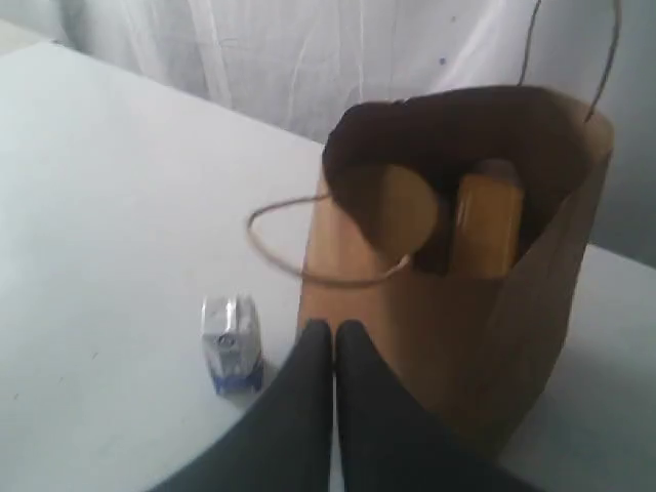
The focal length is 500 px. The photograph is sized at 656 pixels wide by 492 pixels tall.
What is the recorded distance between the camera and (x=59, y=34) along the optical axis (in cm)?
135.3

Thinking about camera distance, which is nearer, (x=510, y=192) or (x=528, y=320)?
(x=528, y=320)

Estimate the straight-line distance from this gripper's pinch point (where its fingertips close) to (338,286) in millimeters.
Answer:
182

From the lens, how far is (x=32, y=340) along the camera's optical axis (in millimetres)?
526

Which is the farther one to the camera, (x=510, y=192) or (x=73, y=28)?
(x=73, y=28)

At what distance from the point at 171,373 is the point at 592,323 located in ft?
1.51

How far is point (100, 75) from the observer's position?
0.96 m

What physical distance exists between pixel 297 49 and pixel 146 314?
55.9cm

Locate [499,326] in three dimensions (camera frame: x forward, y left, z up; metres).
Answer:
(0.285, -0.097, -0.056)

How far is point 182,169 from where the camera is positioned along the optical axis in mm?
748

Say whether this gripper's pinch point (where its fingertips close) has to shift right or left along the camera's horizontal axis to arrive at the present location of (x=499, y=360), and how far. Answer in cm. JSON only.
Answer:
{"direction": "right", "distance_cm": 10.7}

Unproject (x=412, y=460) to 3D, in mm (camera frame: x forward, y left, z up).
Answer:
(66, -11, -30)

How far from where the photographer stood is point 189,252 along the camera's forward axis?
24.56 inches

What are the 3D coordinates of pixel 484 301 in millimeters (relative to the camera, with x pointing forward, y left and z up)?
(262, -82, -39)

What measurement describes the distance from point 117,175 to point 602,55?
0.66 metres

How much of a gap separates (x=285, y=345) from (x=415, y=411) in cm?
46.2

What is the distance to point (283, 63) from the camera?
942 mm

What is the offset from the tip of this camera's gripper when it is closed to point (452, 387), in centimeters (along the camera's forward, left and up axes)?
(19.0, -7.7, -6.7)

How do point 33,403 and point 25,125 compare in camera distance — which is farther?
point 25,125

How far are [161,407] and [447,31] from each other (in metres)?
0.60

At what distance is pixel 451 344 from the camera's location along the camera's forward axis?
0.28 metres

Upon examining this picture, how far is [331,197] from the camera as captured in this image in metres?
0.30

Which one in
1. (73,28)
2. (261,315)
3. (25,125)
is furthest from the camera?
(73,28)

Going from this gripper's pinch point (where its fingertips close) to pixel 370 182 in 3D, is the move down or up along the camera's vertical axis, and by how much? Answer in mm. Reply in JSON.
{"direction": "up", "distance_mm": 64}

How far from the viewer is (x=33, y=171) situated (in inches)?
28.86

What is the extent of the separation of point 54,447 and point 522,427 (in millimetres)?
422

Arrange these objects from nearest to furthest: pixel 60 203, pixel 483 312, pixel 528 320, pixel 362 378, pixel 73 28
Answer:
1. pixel 362 378
2. pixel 483 312
3. pixel 528 320
4. pixel 60 203
5. pixel 73 28
